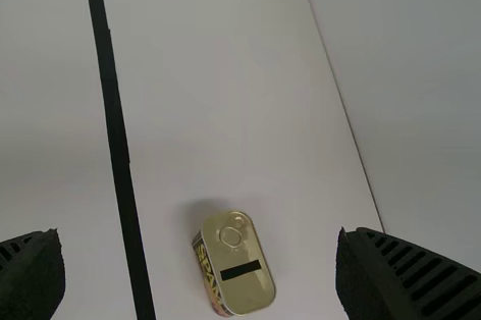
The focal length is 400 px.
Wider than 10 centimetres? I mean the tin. no
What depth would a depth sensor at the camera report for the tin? about 39 centimetres
